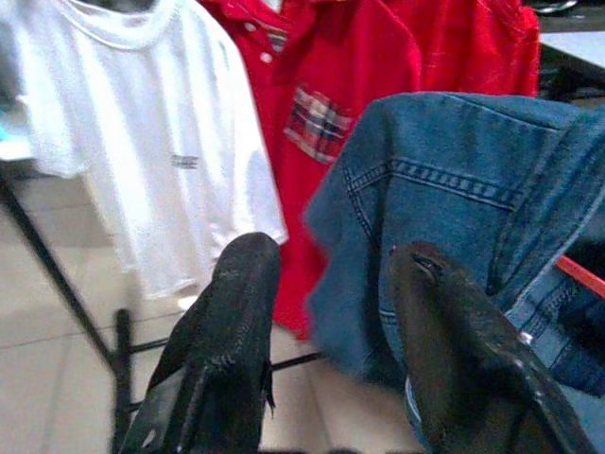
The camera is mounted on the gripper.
Out of the spot at pixel x=515, y=17 and the denim seen at x=444, y=189, the one further from the camera is the spot at pixel x=515, y=17.
The denim seen at x=444, y=189 and the spot at pixel x=497, y=63 are 11 inches apart.
In the comparison between the spot at pixel x=227, y=264 and the spot at pixel x=532, y=164, the closer to the camera is the spot at pixel x=227, y=264.
The 3D distance between the spot at pixel x=16, y=33 and the spot at pixel x=515, y=17 comes to 23 inches.
From the look of it, the spot at pixel x=404, y=32 is 16 inches from the camera.
Measured from the camera, the spot at pixel x=231, y=87 is 17 inches away.
Between the spot at pixel x=532, y=164 and the spot at pixel x=231, y=87, the distance is 13 inches.
